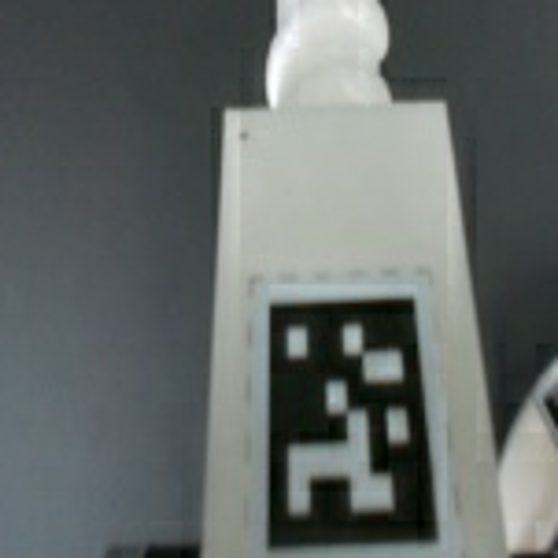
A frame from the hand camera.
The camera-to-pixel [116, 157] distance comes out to 20.4 centimetres.
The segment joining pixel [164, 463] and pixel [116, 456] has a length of 1.8 centimetres.
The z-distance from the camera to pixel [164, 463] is 22.2 centimetres.
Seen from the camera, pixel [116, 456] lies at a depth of 22.3 centimetres.
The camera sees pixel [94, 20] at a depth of 19.7 centimetres.
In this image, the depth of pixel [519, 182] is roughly 19.3 centimetres.
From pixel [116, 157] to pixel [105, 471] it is 6.8 centimetres.
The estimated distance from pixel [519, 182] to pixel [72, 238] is 15.5 centimetres.
